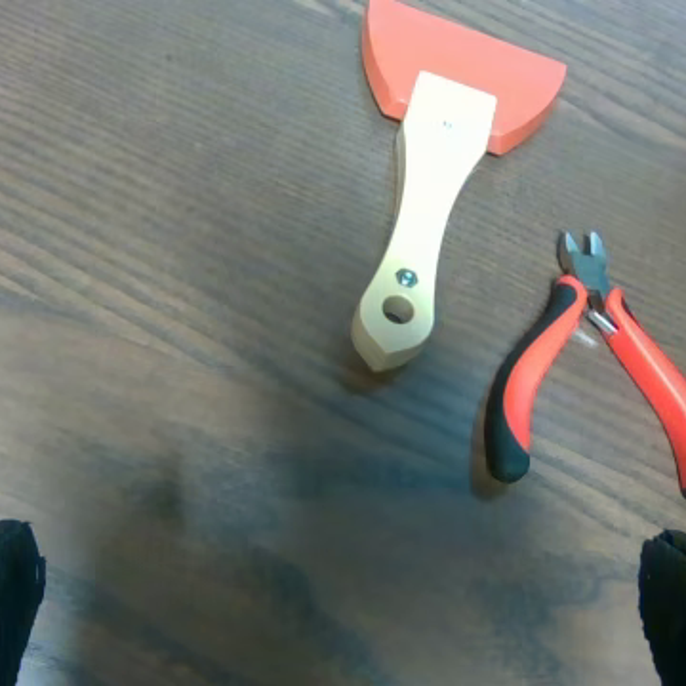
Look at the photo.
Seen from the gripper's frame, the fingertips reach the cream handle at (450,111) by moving 4 centimeters to the right, 5 centimeters up and 19 centimeters forward.
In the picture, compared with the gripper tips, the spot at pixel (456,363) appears higher.
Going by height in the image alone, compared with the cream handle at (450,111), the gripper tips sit lower.
